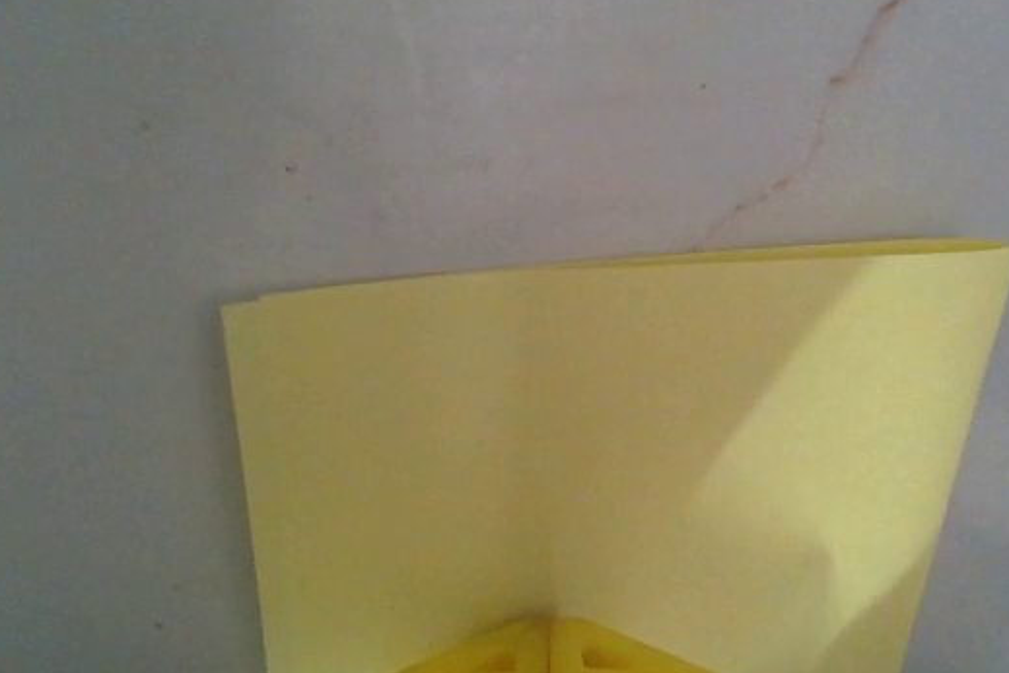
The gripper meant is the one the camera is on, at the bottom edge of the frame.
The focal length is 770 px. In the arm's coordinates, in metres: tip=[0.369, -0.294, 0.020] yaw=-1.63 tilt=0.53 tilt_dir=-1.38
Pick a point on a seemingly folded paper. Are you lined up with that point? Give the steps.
Seemingly folded paper: at (613, 436)
Spot straight below the gripper: (548, 660)
Error right in the picture ≈ 0.008 m
Error up in the picture ≈ 0.029 m
Picture right, in the arm's axes = (cos(yaw), sin(yaw)) = (cos(-1.63), sin(-1.63)) = (-0.059, -0.998)
Picture up, in the arm's axes = (-sin(yaw), cos(yaw)) = (0.998, -0.059)
Move = error right × picture right + error up × picture up = 0.008 × (-0.059, -0.998) + 0.029 × (0.998, -0.059) = (0.028, -0.010) m
New position = tip + move = (0.369, -0.294) + (0.028, -0.010) = (0.397, -0.304) m
Length of the move = √(0.028² + (-0.010)²) = 0.030 m
Lined up (within 0.02 m)? 0.030 ≥ 0.02, so no
